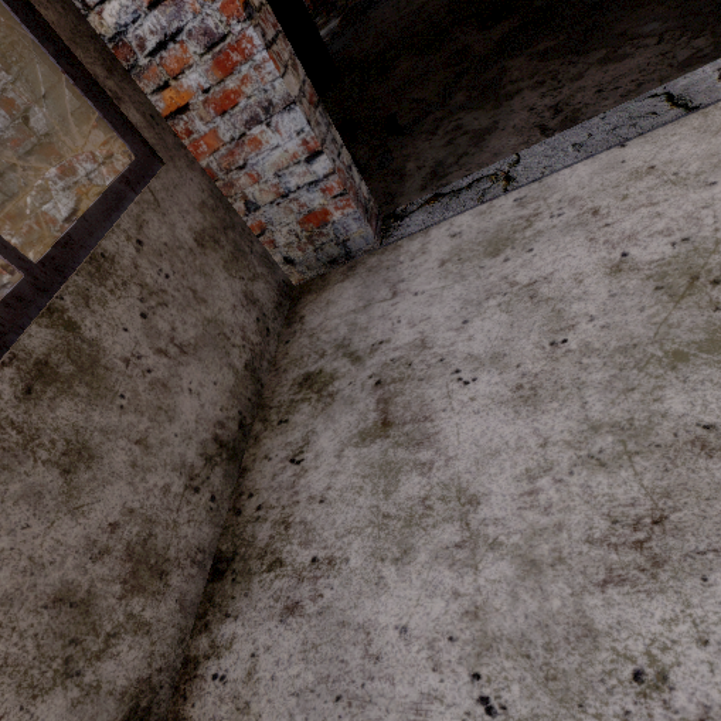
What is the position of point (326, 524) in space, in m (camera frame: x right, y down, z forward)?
(-0.10, 0.49, 1.31)

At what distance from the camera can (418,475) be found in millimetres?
1268

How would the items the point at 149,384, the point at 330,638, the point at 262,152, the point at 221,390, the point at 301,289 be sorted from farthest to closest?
the point at 301,289
the point at 262,152
the point at 221,390
the point at 149,384
the point at 330,638

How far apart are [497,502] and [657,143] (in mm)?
1510

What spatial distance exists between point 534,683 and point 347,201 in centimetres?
189

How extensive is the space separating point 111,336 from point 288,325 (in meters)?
0.93

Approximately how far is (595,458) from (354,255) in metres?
1.57

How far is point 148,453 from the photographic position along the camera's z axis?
1.37 metres

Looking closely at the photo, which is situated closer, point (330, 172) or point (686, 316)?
point (686, 316)

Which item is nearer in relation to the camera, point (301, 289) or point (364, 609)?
point (364, 609)

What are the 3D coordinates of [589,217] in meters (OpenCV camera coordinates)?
(0.82, -0.50, 1.63)

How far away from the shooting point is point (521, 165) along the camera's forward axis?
6.82ft

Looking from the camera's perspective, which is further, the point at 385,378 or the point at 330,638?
the point at 385,378

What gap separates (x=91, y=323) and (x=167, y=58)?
110 centimetres

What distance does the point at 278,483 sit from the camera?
153cm

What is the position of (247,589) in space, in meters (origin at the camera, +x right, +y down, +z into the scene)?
(-0.33, 0.68, 1.30)

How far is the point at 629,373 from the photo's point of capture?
115cm

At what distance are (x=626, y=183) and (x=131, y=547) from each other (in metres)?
2.00

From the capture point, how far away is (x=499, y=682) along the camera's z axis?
846mm

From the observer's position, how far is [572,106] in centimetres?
219

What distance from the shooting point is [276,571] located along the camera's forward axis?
1.29 metres

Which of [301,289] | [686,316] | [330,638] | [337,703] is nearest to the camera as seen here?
[337,703]

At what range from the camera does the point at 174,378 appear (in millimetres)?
1554
